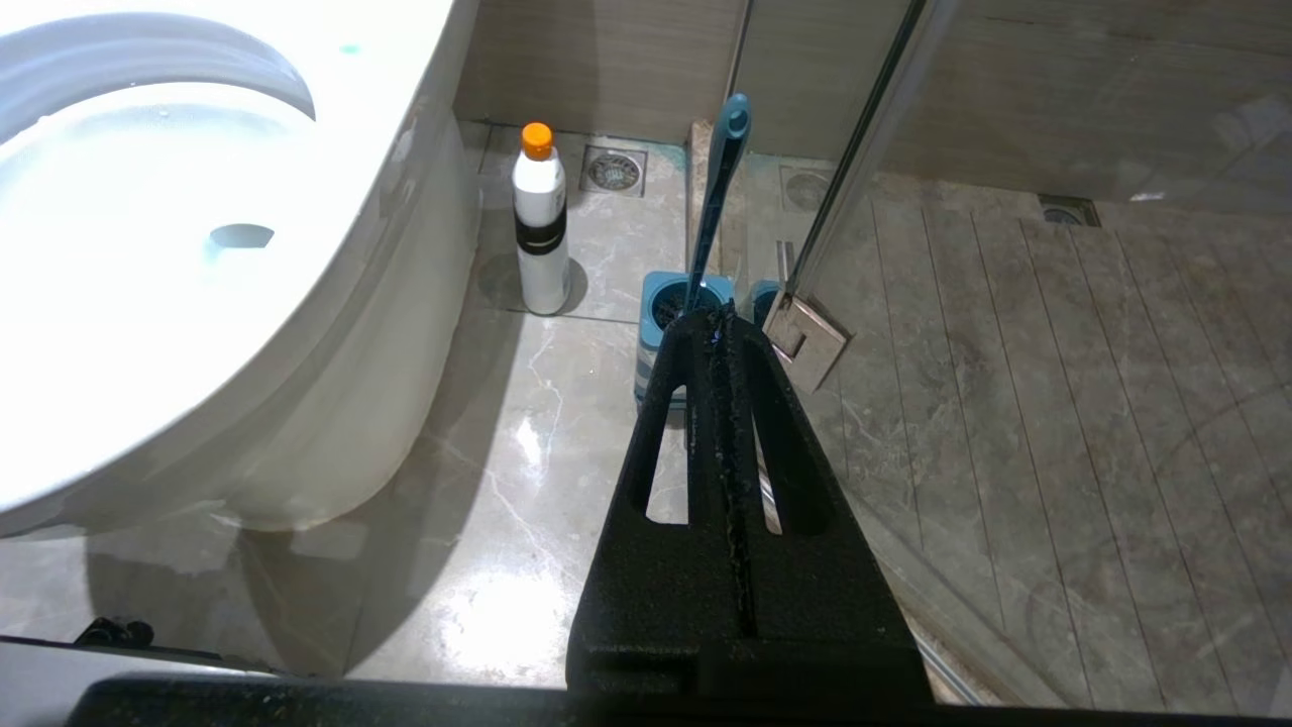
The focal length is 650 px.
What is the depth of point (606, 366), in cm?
77.1
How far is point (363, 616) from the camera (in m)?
0.616
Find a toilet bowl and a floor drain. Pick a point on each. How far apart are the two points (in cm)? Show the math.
Toilet bowl: pixel (239, 195), depth ≈ 58.4 cm
Floor drain: pixel (612, 165), depth ≈ 91.5 cm
Offset in the image plane ≈ 34.8 cm
Depth offset = 91.5 - 58.4 = 33.1 cm
Distance = √(offset in the image plane² + depth offset²) = √(34.8² + 33.1²) = 48.0 cm
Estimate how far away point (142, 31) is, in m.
0.502
